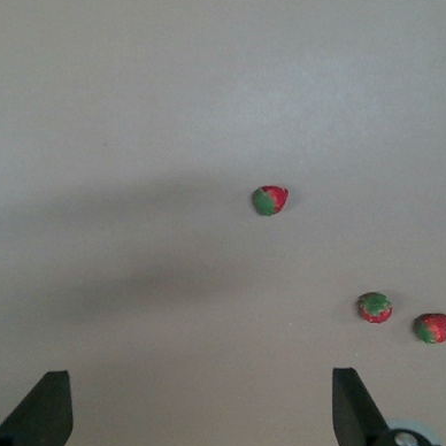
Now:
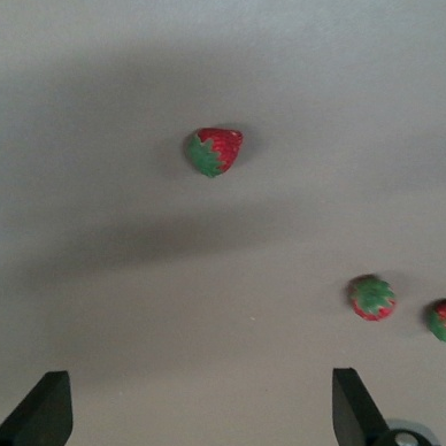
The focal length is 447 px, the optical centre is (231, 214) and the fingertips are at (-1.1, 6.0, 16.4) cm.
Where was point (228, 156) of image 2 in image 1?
[280, 202]
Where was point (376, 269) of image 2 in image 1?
[378, 289]
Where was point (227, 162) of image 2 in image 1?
[279, 205]
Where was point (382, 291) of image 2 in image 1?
[382, 300]
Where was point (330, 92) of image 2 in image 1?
[346, 165]
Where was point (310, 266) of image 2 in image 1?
[331, 284]
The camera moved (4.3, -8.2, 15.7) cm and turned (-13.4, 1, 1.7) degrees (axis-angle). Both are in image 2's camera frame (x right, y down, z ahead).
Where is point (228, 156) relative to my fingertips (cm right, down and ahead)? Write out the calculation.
In image 1: (280, 202)
Lens distortion: small
With the camera's turn undone = (280, 202) rotated by (13.4, -1, -1.7) degrees = (272, 93)
Parallax in y = 93 - 156 = -63 px
Pixels from centre = 93 - 214 = -121 px
Depth = (focal length * move down - pixels from centre * move ahead) / parallax = (447 * (-8.2) - (-121) * 15.7) / (-63) = (-3665.4 - (-1899.7)) / (-63) = -1765.7 / (-63) = 28.0 cm
Right of the camera = (x - centre x) * depth / focal length = (228 - 231) * 28.0 / 447 = -0.2 cm
Down from the camera = (y - centre y) * depth / focal length = (156 - 214) * 28.0 / 447 = -3.6 cm
From the fingertips = (right, down, depth) - fingertips = (-0.2, -3.6, 28.0) - (-1.1, 6.0, 16.4) = (0.9, -9.6, 11.6) cm
Would the fingertips close on that exact spot? no
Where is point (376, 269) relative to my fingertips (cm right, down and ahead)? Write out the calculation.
In image 1: (378, 289)
Lens distortion: small
With the camera's turn undone = (378, 289) rotated by (13.4, -1, -1.7) degrees = (368, 179)
Parallax in y = 179 - 269 = -90 px
Pixels from centre = 179 - 214 = -35 px
Depth = (focal length * move down - pixels from centre * move ahead) / parallax = (447 * (-8.2) - (-35) * 15.7) / (-90) = (-3665.4 - (-549.5)) / (-90) = -3115.9 / (-90) = 34.6 cm
Right of the camera = (x - centre x) * depth / focal length = (376 - 231) * 34.6 / 447 = 11.2 cm
Down from the camera = (y - centre y) * depth / focal length = (269 - 214) * 34.6 / 447 = 4.3 cm
From the fingertips = (right, down, depth) - fingertips = (11.2, 4.3, 34.6) - (-1.1, 6.0, 16.4) = (12.3, -1.7, 18.2) cm
Would the fingertips close on that exact spot? no
